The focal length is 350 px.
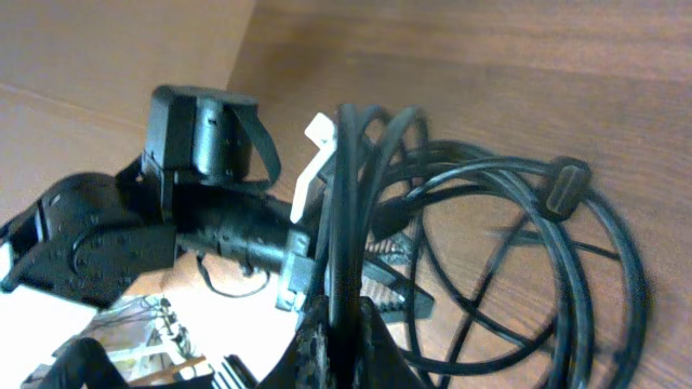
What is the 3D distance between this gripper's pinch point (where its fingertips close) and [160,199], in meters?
0.180

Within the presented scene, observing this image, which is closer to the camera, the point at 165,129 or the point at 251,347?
the point at 165,129

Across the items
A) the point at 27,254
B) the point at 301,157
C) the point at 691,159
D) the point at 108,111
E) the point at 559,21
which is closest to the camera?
the point at 27,254

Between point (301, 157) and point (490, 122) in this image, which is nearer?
point (490, 122)

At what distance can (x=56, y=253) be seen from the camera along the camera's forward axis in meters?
0.191

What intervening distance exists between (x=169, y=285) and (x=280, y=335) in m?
0.433

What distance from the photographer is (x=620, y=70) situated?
1.112ft

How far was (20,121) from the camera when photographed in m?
0.593

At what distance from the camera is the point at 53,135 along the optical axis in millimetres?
628

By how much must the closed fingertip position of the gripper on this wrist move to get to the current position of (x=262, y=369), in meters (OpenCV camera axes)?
(-0.138, 0.267, 0.503)

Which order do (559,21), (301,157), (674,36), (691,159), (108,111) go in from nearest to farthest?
(691,159)
(674,36)
(559,21)
(301,157)
(108,111)

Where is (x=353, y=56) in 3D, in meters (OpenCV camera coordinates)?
(0.017, -0.226, 0.581)

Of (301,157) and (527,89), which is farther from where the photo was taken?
(301,157)

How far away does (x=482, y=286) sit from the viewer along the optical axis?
388 mm

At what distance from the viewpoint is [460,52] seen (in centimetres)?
45.6

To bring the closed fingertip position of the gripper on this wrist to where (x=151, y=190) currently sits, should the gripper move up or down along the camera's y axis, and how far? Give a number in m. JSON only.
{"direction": "up", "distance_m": 0.036}

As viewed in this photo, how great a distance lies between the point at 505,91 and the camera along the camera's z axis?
0.408 metres

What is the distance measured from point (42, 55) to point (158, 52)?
185mm

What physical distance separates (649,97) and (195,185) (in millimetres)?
404

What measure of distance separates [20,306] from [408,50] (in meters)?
0.499

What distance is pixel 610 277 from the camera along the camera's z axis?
317 mm

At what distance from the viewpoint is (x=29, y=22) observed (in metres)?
0.566

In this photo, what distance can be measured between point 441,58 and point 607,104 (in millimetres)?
205

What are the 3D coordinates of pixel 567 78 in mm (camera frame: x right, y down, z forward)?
(237, -121, 368)

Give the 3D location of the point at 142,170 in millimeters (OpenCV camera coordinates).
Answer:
(-137, -16, 239)

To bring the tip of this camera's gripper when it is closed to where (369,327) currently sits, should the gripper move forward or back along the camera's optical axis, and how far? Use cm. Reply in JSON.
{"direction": "back", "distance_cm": 2.1}

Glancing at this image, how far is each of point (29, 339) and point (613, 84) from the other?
0.506 metres
